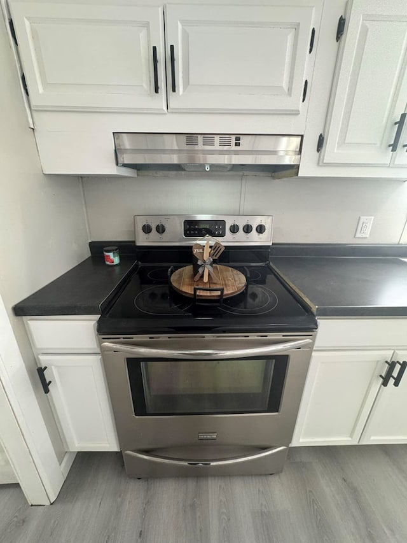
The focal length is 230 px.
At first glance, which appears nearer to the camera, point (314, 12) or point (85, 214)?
point (314, 12)

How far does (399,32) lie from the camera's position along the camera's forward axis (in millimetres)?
869

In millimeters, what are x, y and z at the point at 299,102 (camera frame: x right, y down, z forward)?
(387, -683, 929)

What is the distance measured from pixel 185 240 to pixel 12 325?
85 centimetres

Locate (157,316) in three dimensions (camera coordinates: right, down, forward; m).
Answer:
(-0.17, 0.17, 0.87)

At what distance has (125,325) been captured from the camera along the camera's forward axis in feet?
2.76

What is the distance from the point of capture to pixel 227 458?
1.11 meters

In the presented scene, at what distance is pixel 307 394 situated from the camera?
1.06m

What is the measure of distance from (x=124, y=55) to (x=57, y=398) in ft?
4.72

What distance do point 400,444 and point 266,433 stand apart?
0.92 m

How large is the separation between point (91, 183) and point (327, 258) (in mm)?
1500

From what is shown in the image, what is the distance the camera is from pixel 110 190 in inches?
53.6

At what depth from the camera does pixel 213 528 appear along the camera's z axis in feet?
3.34

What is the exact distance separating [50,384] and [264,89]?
1.53 meters

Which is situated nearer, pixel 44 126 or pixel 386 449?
pixel 44 126

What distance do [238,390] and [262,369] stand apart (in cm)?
15

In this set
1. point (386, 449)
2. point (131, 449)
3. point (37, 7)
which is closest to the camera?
point (37, 7)

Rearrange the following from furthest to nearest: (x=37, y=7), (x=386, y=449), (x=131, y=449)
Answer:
(x=386, y=449) > (x=131, y=449) > (x=37, y=7)

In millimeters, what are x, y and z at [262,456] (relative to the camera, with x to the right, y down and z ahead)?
(285, 883, 1102)

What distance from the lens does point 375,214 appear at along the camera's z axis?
1436 mm

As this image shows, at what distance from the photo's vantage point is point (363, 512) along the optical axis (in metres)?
1.08

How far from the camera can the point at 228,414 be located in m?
1.01

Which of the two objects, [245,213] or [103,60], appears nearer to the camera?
[103,60]
